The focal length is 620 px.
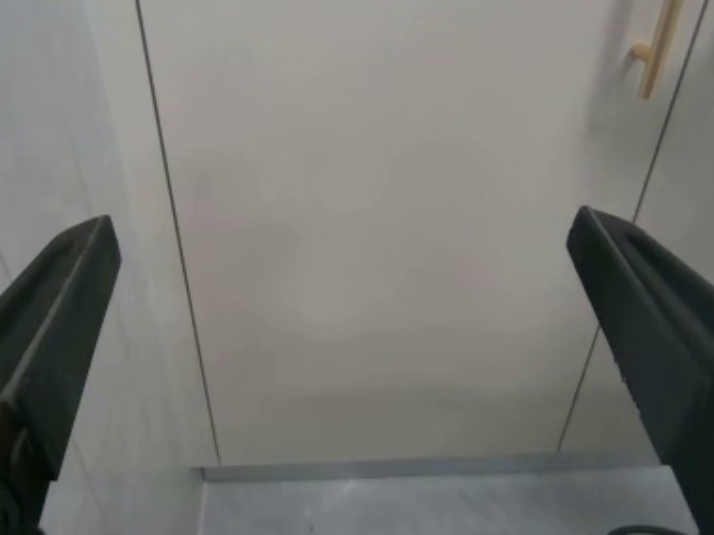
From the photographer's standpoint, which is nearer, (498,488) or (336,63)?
(336,63)

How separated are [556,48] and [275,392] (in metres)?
0.444

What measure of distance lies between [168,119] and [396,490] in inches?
22.19

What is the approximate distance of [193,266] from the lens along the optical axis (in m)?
0.579

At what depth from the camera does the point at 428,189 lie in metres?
0.546

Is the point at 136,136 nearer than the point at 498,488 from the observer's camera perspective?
Yes

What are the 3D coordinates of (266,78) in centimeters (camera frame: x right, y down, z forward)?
(-7.2, -14.9, 47.7)

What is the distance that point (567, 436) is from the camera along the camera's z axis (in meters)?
0.774

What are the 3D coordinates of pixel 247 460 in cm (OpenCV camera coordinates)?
(-13.7, 23.9, 75.5)

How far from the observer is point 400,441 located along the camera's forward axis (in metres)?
0.757

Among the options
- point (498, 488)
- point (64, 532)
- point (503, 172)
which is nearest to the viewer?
point (64, 532)

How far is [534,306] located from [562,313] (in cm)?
3.4

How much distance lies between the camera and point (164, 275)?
1.915 ft

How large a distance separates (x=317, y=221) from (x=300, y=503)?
0.414 metres

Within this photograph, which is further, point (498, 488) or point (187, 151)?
point (498, 488)

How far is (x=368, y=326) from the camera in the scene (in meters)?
0.637

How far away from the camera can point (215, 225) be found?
0.554 meters

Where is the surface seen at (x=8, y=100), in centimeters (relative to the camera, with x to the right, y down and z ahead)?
(-19.3, -9.2, 32.1)

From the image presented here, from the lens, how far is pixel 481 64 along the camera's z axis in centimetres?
48.5

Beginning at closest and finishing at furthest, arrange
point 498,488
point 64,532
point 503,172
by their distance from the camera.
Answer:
point 64,532
point 503,172
point 498,488

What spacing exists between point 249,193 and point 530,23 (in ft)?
0.859

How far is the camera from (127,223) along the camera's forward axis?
52.8 cm

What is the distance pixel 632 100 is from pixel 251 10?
0.312 metres
